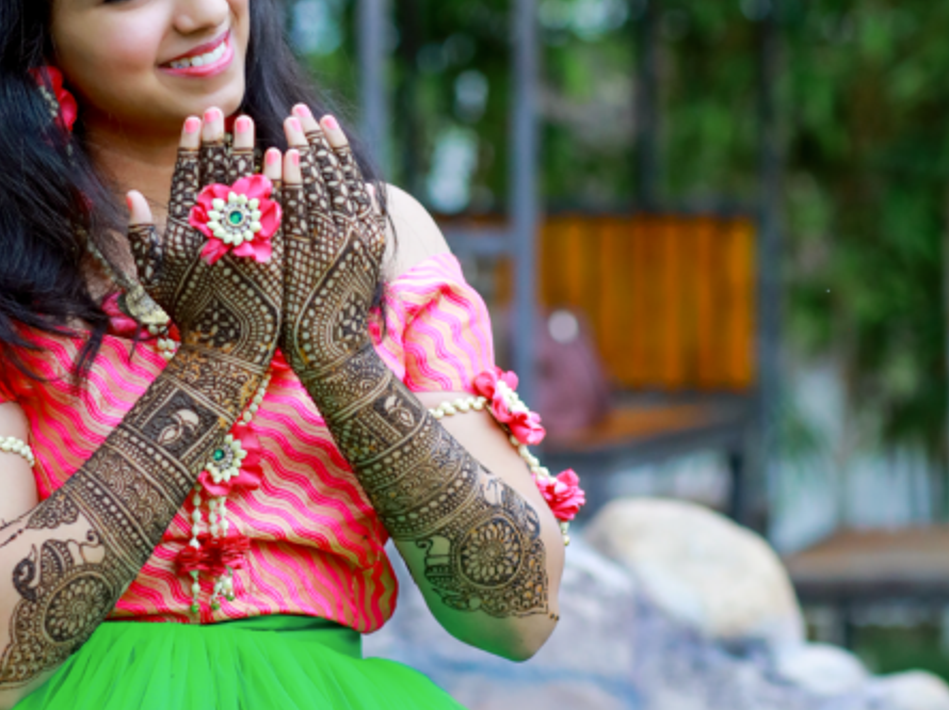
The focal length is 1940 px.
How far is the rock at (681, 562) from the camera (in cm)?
338.3
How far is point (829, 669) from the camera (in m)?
3.236
